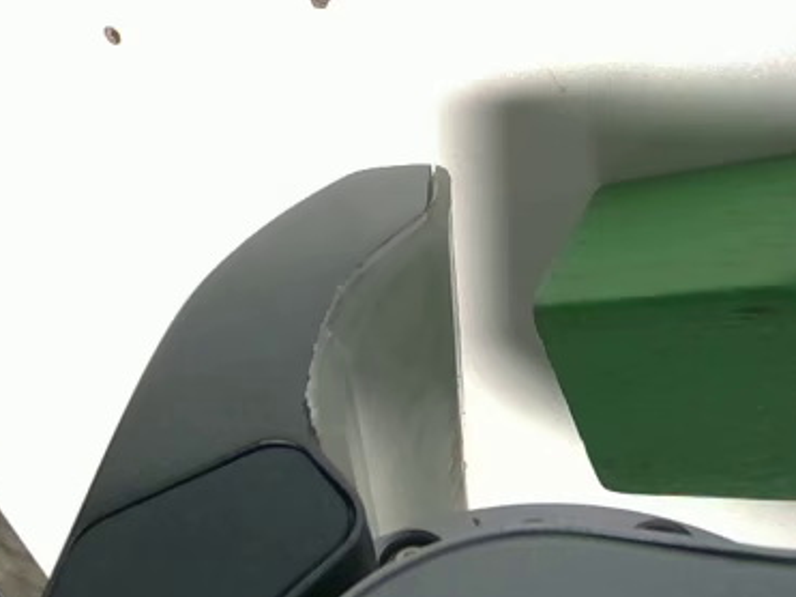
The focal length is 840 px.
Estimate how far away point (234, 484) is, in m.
0.071
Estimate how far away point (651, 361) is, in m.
0.125
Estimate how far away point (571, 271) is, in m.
0.135
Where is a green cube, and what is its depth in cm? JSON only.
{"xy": [706, 327], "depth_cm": 11.7}
